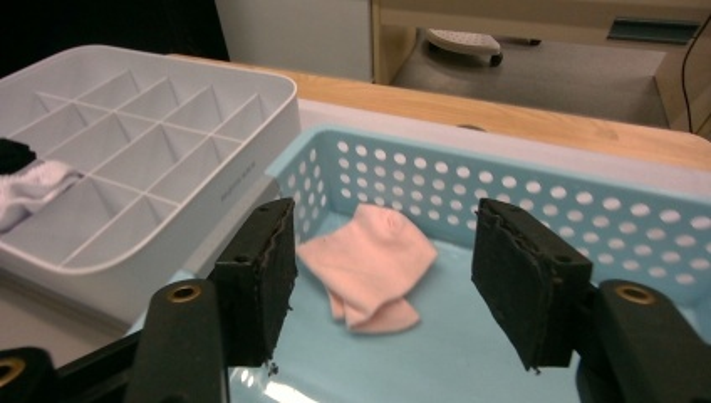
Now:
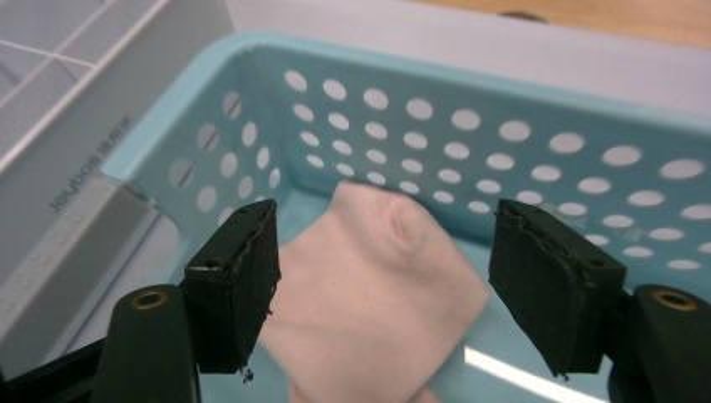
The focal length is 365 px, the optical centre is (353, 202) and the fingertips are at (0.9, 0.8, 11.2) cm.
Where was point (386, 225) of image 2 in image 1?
[384, 223]
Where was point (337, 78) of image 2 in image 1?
[363, 144]
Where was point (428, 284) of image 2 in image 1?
[405, 249]
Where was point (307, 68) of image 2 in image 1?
[349, 140]
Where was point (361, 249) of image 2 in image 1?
[369, 236]
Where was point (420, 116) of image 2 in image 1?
[400, 162]
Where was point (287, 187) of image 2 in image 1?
[328, 209]
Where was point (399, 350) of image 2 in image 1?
[390, 279]
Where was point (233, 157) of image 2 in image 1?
[309, 181]
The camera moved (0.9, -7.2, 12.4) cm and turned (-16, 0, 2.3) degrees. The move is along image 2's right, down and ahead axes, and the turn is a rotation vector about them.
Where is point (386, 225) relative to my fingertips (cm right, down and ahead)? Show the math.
Match in image 1: (384, 223)
Lens distortion: small
Corrected for the turn = (384, 223) rotated by (16, 0, -2.3) degrees = (383, 118)
Disparity in y = 118 - 225 = -107 px
Pixels from centre = 118 - 202 = -84 px
Depth = (focal length · move down - pixels from centre · move ahead) / disparity = (365 · (-7.2) - (-84) · 12.4) / (-107) = (-2628 - (-1041.6)) / (-107) = -1586.4 / (-107) = 14.8 cm
Right of the camera = (x - centre x) · depth / focal length = (386 - 353) · 14.8 / 365 = 1.3 cm
Down from the camera = (y - centre y) · depth / focal length = (225 - 202) · 14.8 / 365 = 0.9 cm
From the fingertips = (right, down, depth) - fingertips = (1.3, 0.9, 14.8) - (0.9, 0.8, 11.2) = (0.4, 0.1, 3.6) cm
Between the fingers? no
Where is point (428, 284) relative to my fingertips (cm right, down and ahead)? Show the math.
Match in image 1: (405, 249)
Lens distortion: small
Corrected for the turn = (405, 249) rotated by (16, 0, -2.3) degrees = (405, 144)
Disparity in y = 144 - 284 = -140 px
Pixels from centre = 144 - 202 = -58 px
Depth = (focal length · move down - pixels from centre · move ahead) / disparity = (365 · (-7.2) - (-58) · 12.4) / (-140) = (-2628 - (-719.2)) / (-140) = -1908.8 / (-140) = 13.6 cm
Right of the camera = (x - centre x) · depth / focal length = (428 - 353) · 13.6 / 365 = 2.8 cm
Down from the camera = (y - centre y) · depth / focal length = (284 - 202) · 13.6 / 365 = 3.1 cm
From the fingertips = (right, down, depth) - fingertips = (2.8, 3.1, 13.6) - (0.9, 0.8, 11.2) = (1.9, 2.3, 2.4) cm
Between the fingers? no
